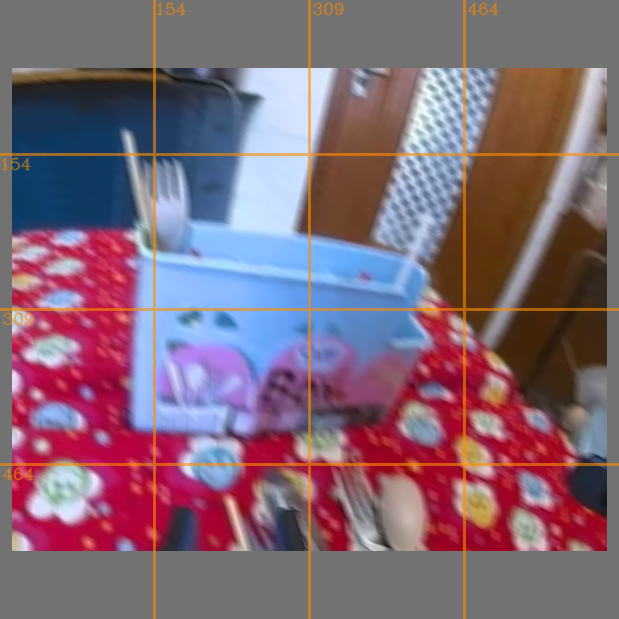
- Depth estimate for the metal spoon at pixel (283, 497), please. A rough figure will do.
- 21 centimetres
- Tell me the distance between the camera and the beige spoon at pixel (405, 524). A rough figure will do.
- 21 centimetres
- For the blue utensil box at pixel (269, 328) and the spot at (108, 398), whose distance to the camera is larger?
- the spot at (108, 398)
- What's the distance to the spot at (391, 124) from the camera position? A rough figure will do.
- 144 centimetres
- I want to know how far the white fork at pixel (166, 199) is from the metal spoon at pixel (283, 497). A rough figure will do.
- 18 centimetres
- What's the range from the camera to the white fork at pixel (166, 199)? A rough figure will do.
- 22 centimetres
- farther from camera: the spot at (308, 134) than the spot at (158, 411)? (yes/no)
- yes
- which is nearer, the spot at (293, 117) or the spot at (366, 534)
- the spot at (366, 534)
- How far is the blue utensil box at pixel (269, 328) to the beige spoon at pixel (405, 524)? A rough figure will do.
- 13 centimetres
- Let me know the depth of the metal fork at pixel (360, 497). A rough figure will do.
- 23 centimetres
